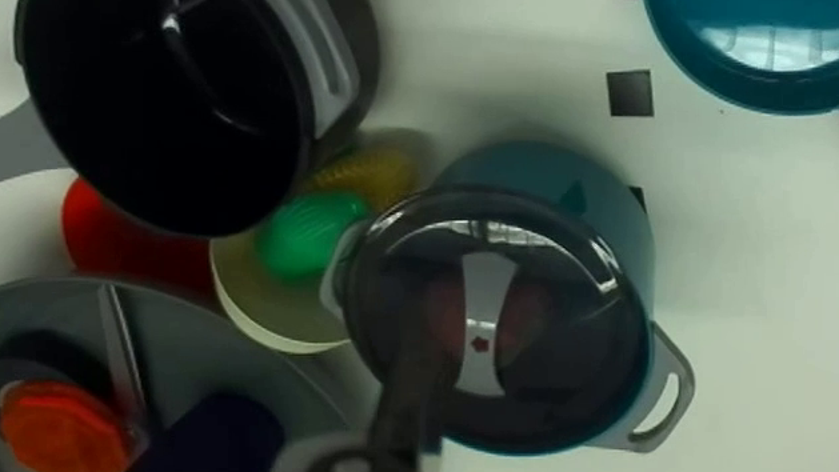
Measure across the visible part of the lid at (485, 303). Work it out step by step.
Real size: about 12.0 cm
Edges: (383, 215), (618, 418)
Size in pixels = sqrt((618 - 383)^2 + (418 - 215)^2) = 311 px
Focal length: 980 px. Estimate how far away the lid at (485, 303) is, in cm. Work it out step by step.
Depth = focal length * real size / size in pixels = 980 * 12.0 / 311 = 37.8 cm
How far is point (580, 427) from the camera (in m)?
0.384
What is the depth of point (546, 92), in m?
0.412
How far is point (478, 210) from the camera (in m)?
0.340
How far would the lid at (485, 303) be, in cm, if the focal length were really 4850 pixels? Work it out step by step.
Depth = focal length * real size / size in pixels = 4850 * 12.0 / 311 = 187.1 cm
